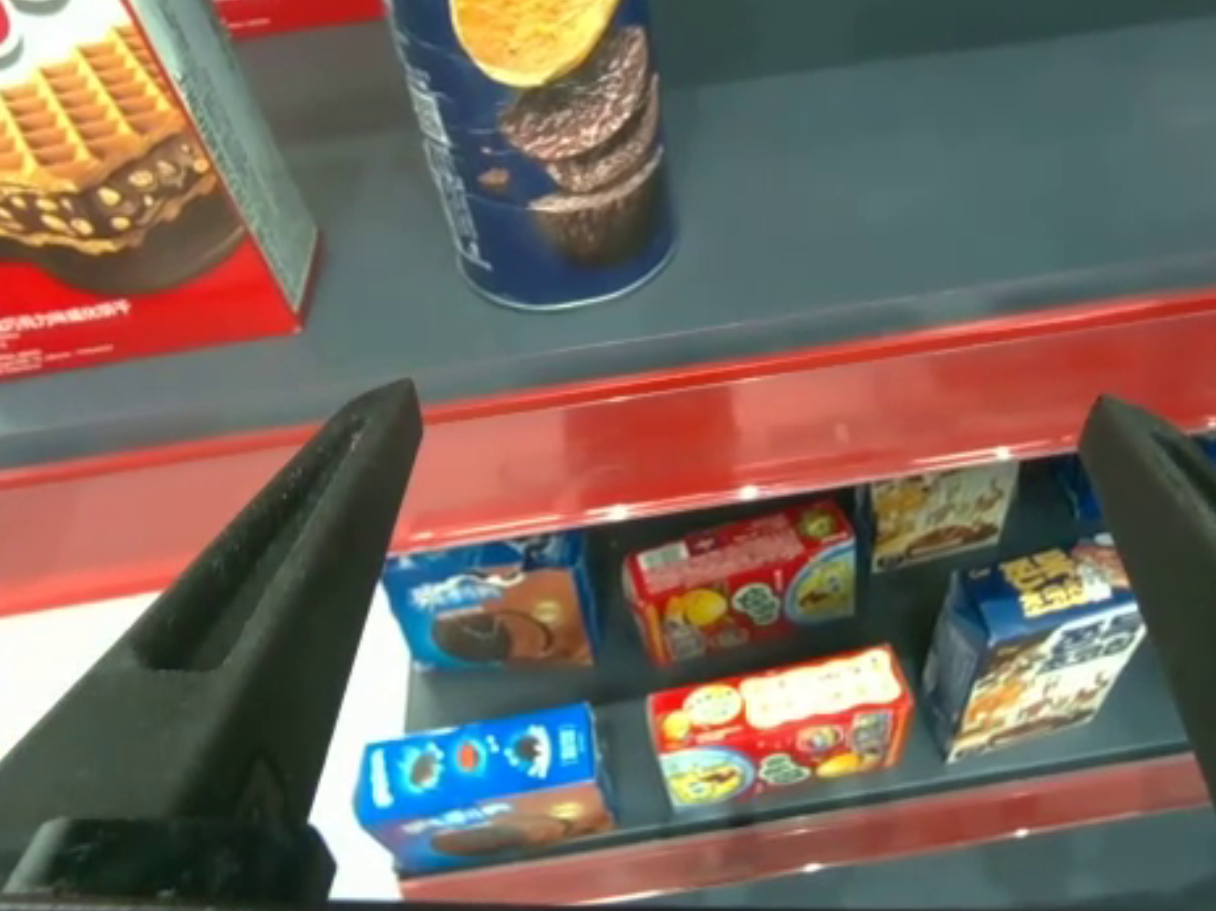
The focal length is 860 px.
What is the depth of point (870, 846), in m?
0.52
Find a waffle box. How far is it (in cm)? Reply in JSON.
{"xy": [56, 179], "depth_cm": 19.6}
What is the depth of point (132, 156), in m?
0.20
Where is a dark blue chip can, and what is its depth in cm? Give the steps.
Pixel: (542, 143)
Opposite edges: (425, 155), (661, 114)
Span in pixels = √((661 - 425)² + (155 - 114)²) = 240 px
True span ≈ 5.8 cm
Distance from the camera = focal length · true span / span in pixels = 860 · 5.8 / 240 = 20.8 cm
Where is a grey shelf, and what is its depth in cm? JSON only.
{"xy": [1028, 179], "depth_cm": 25.2}
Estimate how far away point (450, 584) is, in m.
0.53
